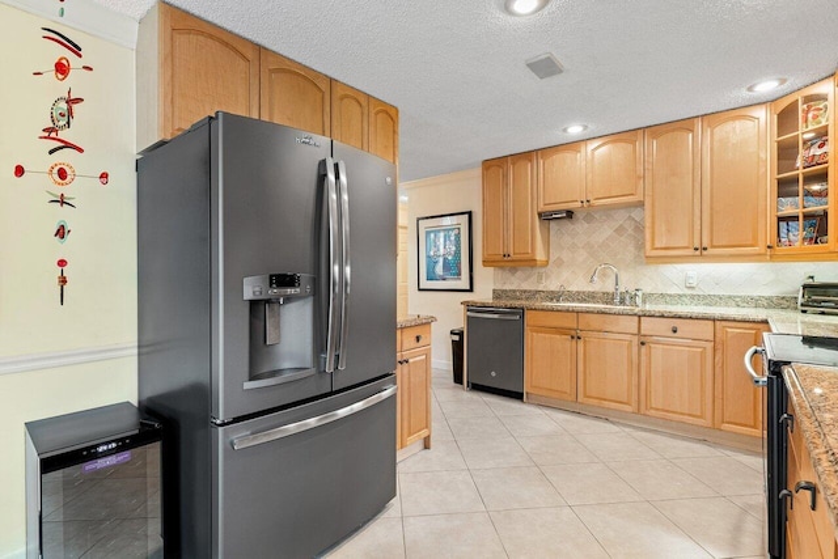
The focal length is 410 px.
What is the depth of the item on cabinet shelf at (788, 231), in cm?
278.9
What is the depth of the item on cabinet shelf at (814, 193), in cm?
263.1
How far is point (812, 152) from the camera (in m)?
2.59
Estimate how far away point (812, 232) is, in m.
2.65
